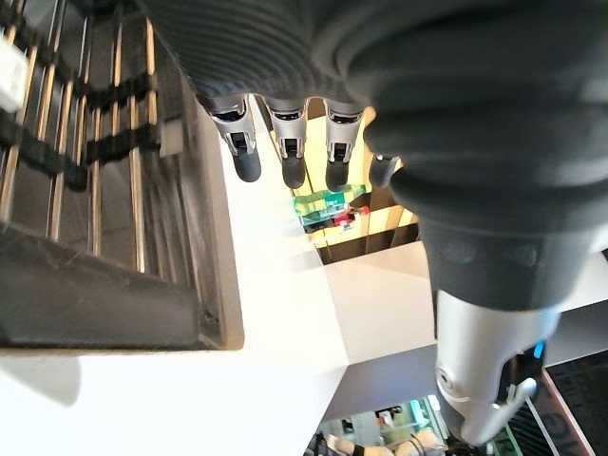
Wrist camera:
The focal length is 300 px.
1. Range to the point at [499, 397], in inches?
The depth is 3.4 in.
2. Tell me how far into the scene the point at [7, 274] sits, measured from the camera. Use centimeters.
It's 8.9 cm away.
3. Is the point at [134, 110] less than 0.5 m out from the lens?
Yes
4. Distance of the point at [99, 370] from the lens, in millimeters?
Roughly 97 mm from the viewpoint.
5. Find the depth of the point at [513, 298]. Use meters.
0.066 m, roughly.
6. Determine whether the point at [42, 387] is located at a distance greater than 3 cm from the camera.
Yes
